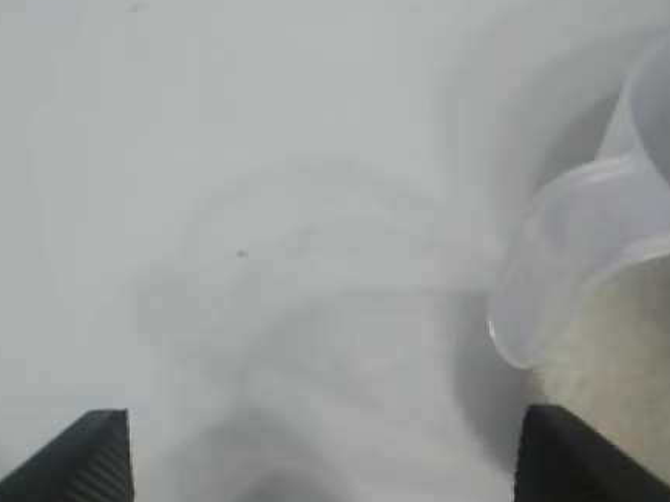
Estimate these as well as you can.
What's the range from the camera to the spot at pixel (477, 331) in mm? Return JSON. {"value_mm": 192}
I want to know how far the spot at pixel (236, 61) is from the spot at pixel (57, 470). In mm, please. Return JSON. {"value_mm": 188}
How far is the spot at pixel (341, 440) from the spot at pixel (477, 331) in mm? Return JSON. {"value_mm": 47}
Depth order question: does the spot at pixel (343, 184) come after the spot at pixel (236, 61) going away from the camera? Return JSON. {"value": false}
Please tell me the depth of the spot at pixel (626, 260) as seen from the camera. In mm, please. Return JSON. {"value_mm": 109}
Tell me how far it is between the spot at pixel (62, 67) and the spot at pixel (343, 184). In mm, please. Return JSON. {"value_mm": 98}
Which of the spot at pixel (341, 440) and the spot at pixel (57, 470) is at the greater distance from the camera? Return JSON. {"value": "spot at pixel (341, 440)"}
